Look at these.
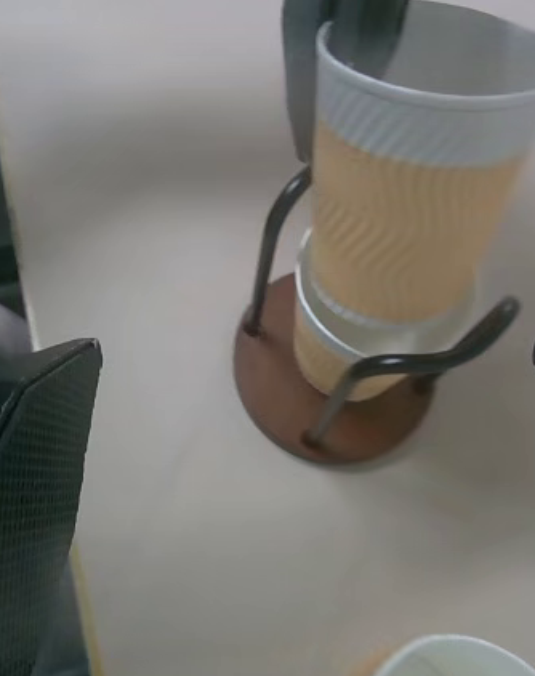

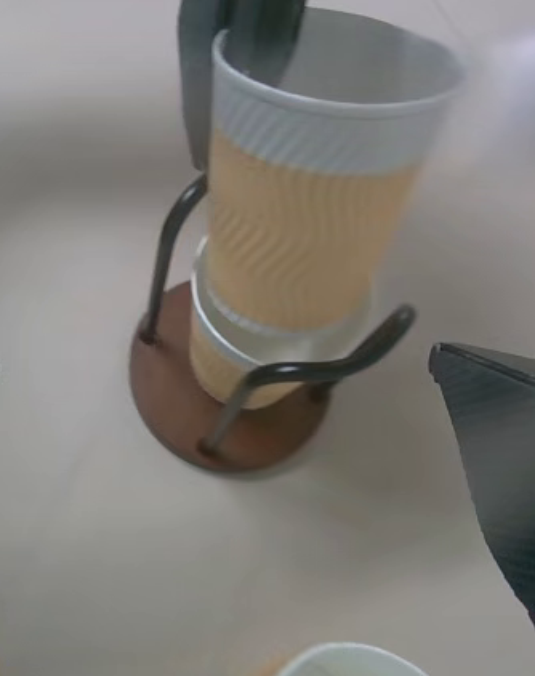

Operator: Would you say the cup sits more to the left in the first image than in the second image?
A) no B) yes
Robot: A) no
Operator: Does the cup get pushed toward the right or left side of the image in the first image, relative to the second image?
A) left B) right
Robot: B) right
